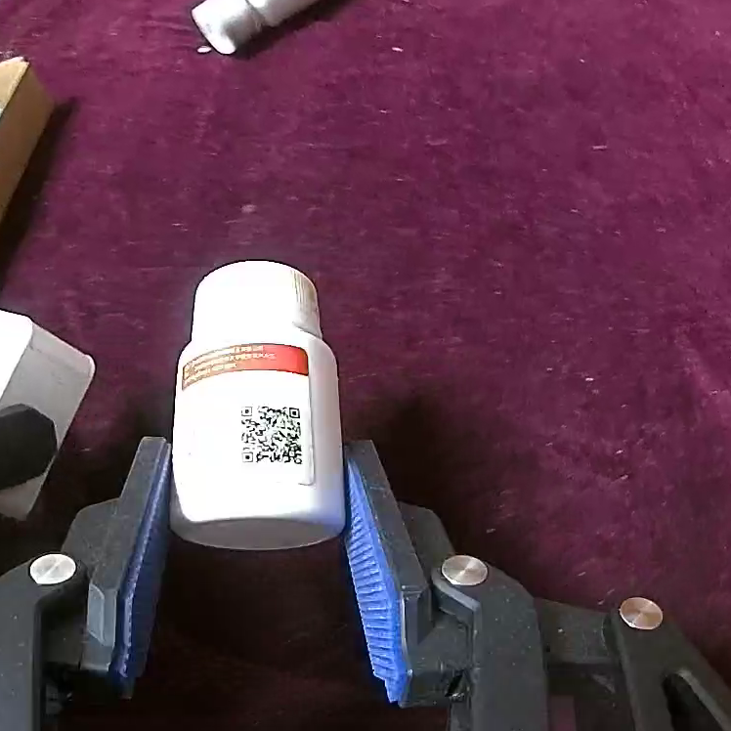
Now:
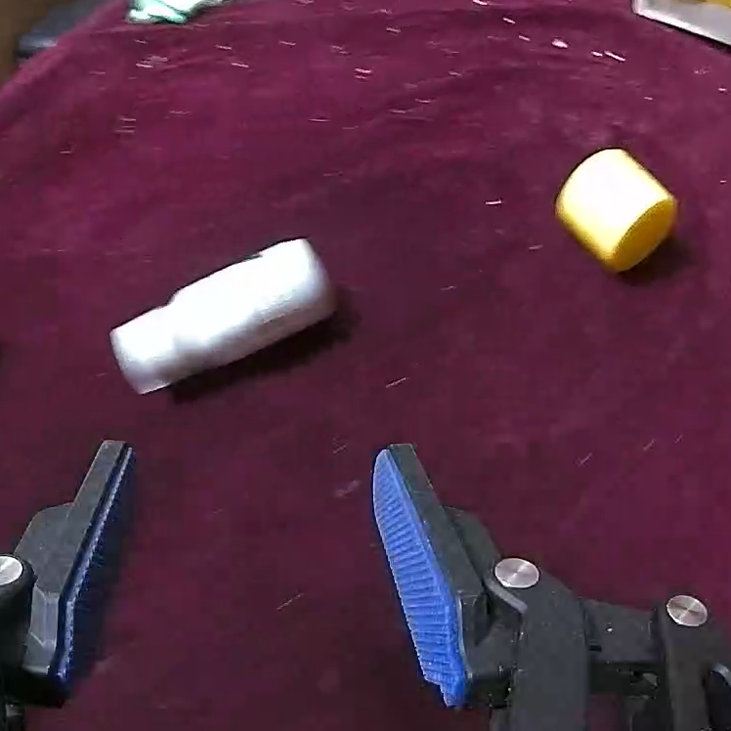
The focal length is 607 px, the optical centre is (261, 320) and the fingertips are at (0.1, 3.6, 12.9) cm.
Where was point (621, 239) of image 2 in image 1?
out of view
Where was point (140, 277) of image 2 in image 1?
[183, 22]
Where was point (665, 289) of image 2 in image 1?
out of view
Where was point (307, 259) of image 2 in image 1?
out of view
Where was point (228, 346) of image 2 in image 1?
[277, 6]
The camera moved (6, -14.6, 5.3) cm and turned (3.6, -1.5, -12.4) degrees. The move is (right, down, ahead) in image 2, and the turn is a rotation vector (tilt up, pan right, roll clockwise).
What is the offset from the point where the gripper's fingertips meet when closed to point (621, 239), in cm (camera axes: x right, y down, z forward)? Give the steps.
Match in image 1: out of view, so can't triangulate
Estimated depth: about 19.6 cm
Right of the camera: about 13.4 cm
Down from the camera: about -3.0 cm
Offset = (right, down, depth) - fingertips = (13.4, -3.0, 19.6) - (0.1, 3.6, 12.9) = (13.3, -6.6, 6.7) cm
Would the fingertips close on that exact spot? no
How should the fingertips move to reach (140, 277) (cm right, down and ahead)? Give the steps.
Match in image 1: (183, 22)
Lens distortion: too large to triangulate
Estimated depth: about 29.8 cm
Right of the camera: about -6.1 cm
Down from the camera: about -2.2 cm
Offset = (right, down, depth) - fingertips = (-6.1, -2.2, 29.8) - (0.1, 3.6, 12.9) = (-6.2, -5.8, 16.9) cm
Would the fingertips close on that exact spot? no
